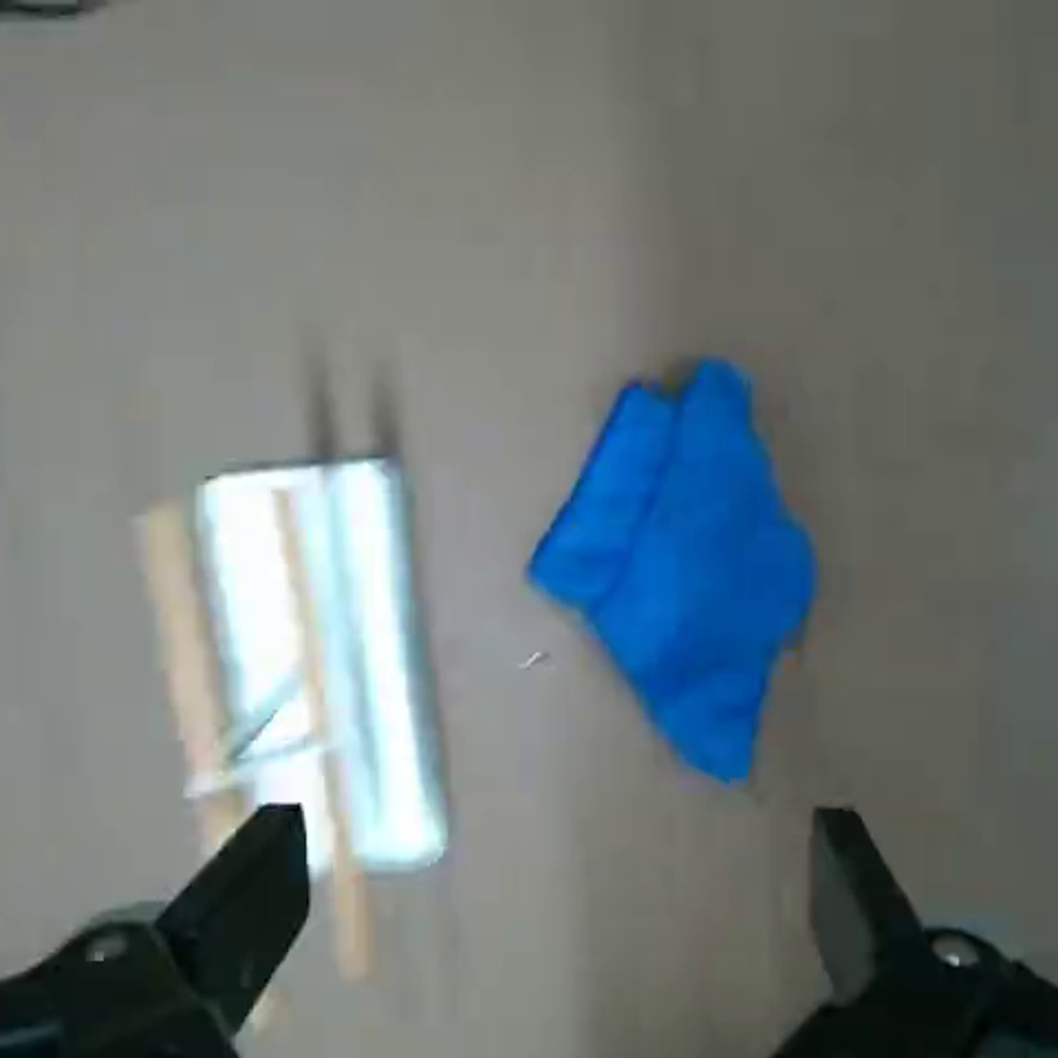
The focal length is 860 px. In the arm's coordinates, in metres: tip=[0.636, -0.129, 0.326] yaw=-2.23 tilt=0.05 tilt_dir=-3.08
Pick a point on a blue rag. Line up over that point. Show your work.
Blue rag: at (673, 545)
Going straight down, the gripper lands at: (585, 538)
Offset right in the picture: about 0.048 m
Offset up in the picture: about -0.003 m
Picture right, in the arm's axes = (cos(yaw), sin(yaw)) = (cos(-2.23), sin(-2.23)) = (-0.612, -0.790)
Picture up, in the arm's axes = (-sin(yaw), cos(yaw)) = (0.790, -0.612)
Move = offset right * picture right + offset up * picture up = 0.048 * (-0.612, -0.790) + (-0.003) * (0.790, -0.612) = (-0.032, -0.036) m
Goal = tip + move = (0.636, -0.129) + (-0.032, -0.036) = (0.604, -0.165) m
Distance to move = sqrt((-0.032)^2 + (-0.036)^2) = 0.048 m
Lined up before moving (within 0.02 m)? 0.048 >= 0.02, so no
